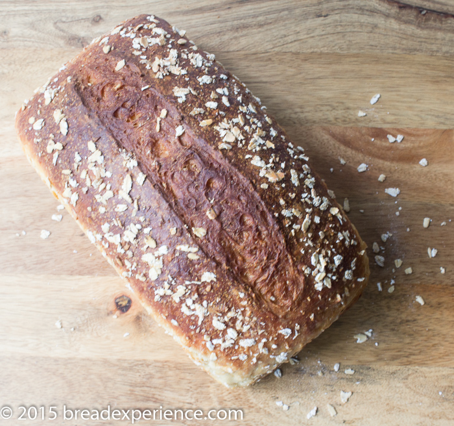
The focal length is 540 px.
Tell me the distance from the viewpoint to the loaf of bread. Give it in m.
~0.319 metres.
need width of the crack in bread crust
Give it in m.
~0.042 metres.
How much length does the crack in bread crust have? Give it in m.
~0.186 metres.
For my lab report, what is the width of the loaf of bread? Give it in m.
~0.129 metres.
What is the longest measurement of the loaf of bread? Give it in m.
~0.219 metres.
